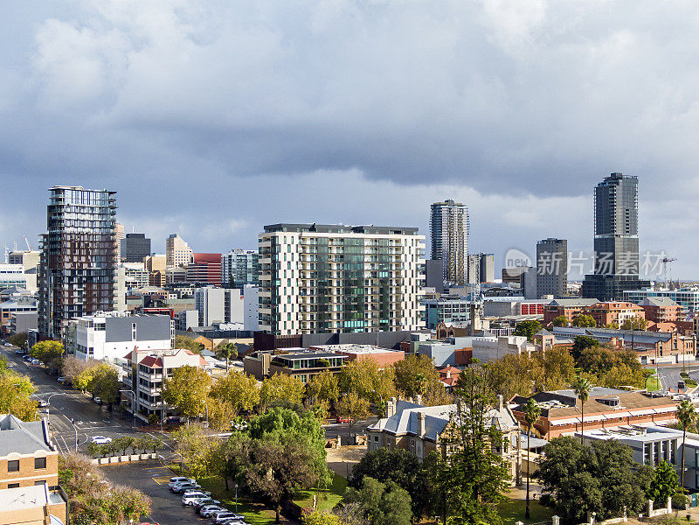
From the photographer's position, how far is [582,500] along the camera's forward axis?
2987 inches

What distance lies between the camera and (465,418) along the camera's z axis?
237 ft

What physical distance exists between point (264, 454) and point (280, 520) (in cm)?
748

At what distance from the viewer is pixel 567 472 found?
77.8 metres

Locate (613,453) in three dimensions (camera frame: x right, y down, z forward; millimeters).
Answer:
(29085, 21008, 79062)

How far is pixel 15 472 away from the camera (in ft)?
222

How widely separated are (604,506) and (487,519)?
15.8 meters

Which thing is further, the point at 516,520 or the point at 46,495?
the point at 516,520

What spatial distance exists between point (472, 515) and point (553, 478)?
47.7 ft

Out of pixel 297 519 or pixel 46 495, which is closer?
pixel 46 495

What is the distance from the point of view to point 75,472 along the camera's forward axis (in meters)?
77.8

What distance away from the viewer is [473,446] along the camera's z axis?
7088cm

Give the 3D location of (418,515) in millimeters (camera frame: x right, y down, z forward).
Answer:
(7428, 27395, 77812)

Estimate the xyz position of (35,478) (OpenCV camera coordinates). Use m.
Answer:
(-29.92, 20.52, 68.44)

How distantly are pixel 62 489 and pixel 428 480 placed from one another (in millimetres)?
37270

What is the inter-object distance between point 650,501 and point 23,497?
213 feet

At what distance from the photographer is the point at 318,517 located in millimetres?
67125

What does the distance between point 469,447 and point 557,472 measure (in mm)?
13637

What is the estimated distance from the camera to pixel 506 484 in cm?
7094

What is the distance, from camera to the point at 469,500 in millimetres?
69250
